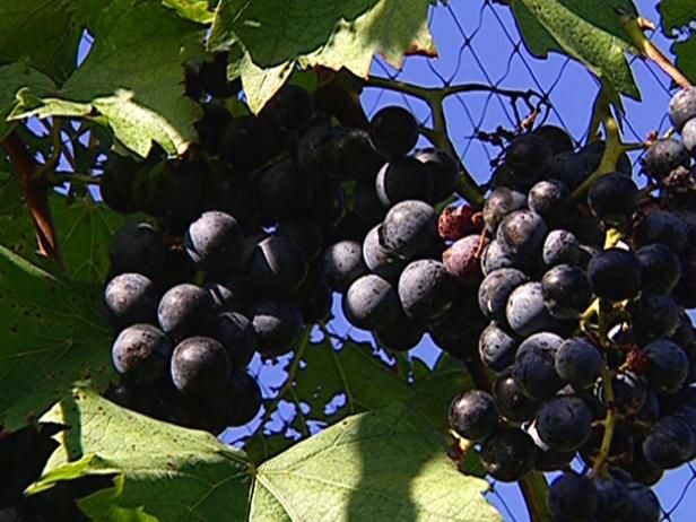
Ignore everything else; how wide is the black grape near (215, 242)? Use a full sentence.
The real width of the black grape near (215, 242) is roughly 1.5 centimetres.
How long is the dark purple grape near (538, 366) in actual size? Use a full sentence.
Lengthwise, the dark purple grape near (538, 366) comes in at around 1.7 centimetres.
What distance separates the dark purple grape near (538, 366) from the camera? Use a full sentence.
Relative to the camera, the dark purple grape near (538, 366) sits at a depth of 64.8 centimetres.
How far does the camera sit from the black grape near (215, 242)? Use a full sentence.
From the viewpoint of this photo, the black grape near (215, 242) is 68.9 centimetres away.
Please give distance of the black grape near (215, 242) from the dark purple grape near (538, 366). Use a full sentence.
Measured point to point, the black grape near (215, 242) and the dark purple grape near (538, 366) are 9.7 centimetres apart.
